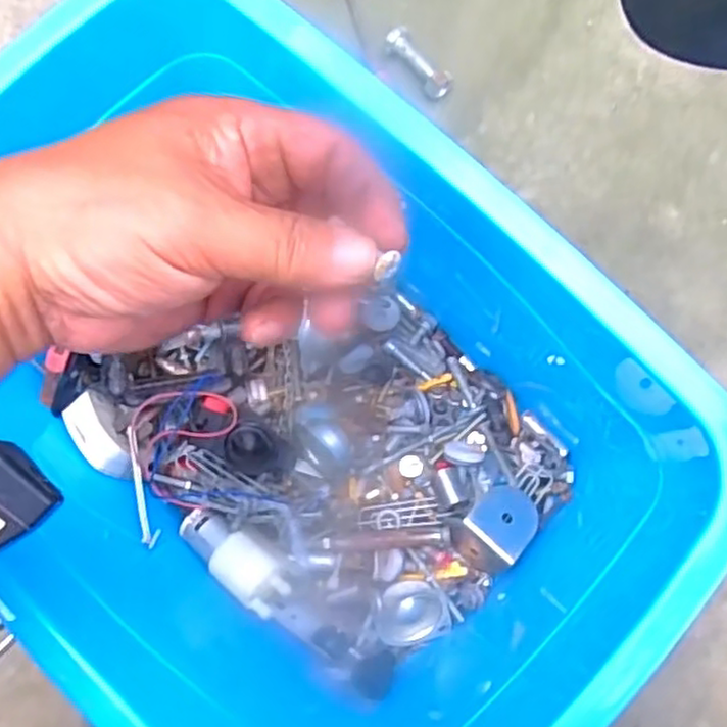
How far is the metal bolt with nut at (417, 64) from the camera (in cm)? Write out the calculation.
Edges: (387, 32), (447, 95)
Actual size ≈ 6.6 cm
Size in pixels = √((447 - 387)² + (95 - 32)²) = 87 px
Focal length ≈ 710 px
Depth = focal length · actual size / size in pixels = 710 · 6.6 / 87 = 53.9 cm
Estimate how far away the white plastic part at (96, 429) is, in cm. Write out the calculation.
Edges: (83, 392), (127, 479)
Actual size ≈ 6.2 cm
Size in pixels = √((127 - 83)² + (479 - 392)²) = 97 px
Depth = focal length · actual size / size in pixels = 710 · 6.2 / 97 = 45.4 cm
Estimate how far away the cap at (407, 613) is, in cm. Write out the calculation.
Edges: (375, 617), (450, 617)
Actual size ≈ 5.0 cm
Size in pixels = 450 - 375 = 75 px
Depth = focal length · actual size / size in pixels = 710 · 5.0 / 75 = 47.3 cm
